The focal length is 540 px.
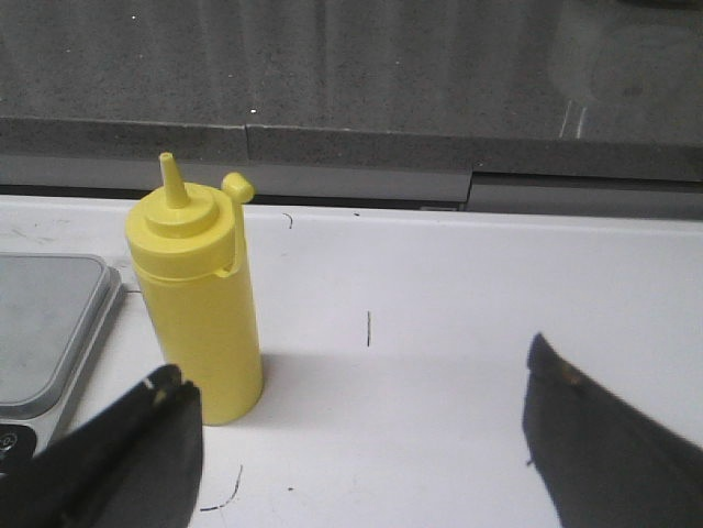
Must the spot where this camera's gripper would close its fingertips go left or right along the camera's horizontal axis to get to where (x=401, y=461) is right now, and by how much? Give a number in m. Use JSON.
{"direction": "right", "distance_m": 0.032}

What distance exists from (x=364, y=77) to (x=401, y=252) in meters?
0.206

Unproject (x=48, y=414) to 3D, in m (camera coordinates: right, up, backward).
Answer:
(-0.199, -0.108, -0.362)

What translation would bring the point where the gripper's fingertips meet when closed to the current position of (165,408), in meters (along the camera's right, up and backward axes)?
(-0.036, 0.004, 0.020)

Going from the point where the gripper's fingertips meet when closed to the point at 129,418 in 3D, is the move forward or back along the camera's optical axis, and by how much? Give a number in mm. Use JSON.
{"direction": "back", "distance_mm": 28}

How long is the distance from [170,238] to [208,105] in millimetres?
296

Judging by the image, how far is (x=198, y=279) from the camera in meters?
0.284

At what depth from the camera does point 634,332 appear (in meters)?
0.452

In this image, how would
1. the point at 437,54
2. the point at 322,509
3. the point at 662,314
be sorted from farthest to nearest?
the point at 437,54 → the point at 662,314 → the point at 322,509

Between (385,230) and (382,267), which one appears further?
(385,230)

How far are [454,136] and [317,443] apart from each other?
29.6 centimetres

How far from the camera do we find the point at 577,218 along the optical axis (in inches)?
22.30

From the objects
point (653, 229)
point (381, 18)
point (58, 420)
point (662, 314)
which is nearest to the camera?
point (58, 420)

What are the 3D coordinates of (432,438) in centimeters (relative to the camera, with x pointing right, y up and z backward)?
(5.8, -12.9, -37.5)

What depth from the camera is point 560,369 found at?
0.103 metres

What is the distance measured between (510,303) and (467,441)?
144 mm

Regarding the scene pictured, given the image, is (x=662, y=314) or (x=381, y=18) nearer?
(x=662, y=314)

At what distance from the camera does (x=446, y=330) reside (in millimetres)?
448

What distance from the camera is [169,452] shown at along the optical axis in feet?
0.326

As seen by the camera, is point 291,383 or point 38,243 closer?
point 291,383

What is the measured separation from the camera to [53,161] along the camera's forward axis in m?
0.545

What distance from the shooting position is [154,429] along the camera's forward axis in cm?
9.3

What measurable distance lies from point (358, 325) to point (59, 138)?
1.110 feet

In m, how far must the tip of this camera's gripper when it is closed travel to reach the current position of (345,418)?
0.282

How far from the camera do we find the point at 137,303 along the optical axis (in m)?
0.463

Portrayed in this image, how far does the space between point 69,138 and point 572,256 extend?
49.4cm

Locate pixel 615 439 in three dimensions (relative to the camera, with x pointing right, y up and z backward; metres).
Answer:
(0.039, -0.027, -0.080)
